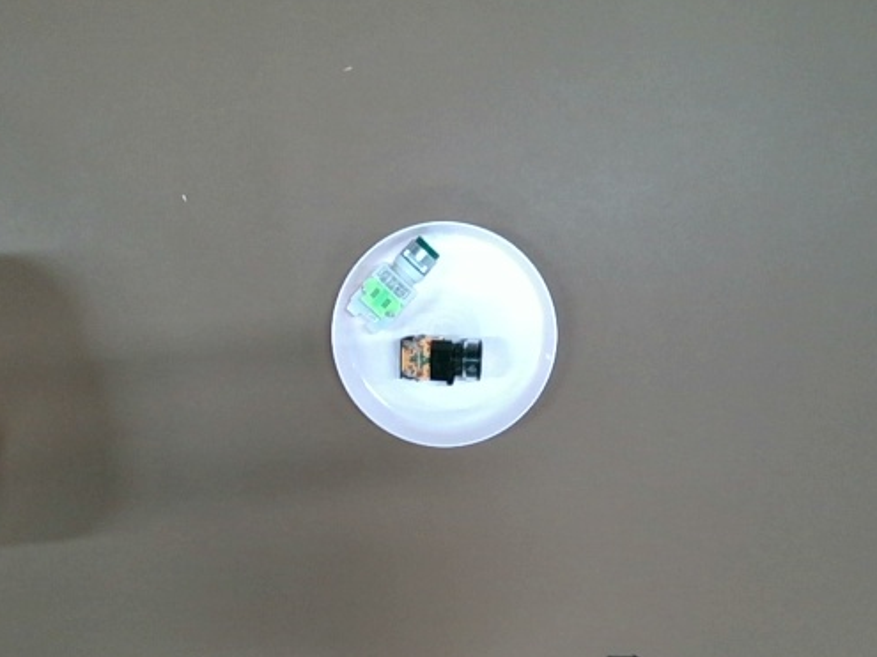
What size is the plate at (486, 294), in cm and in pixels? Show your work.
True size ≈ 18.5 cm
Edges: (444, 222), (444, 447)
Size in pixels = 447 - 222 = 225 px
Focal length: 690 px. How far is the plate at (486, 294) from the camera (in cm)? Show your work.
Distance from the camera = focal length · true size / size in pixels = 690 · 18.5 / 225 = 56.7 cm
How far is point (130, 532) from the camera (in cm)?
62.8
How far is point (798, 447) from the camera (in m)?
0.590
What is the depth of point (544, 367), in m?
0.567
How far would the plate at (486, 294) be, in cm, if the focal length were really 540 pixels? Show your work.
Distance from the camera = focal length · true size / size in pixels = 540 · 18.5 / 225 = 44.4 cm
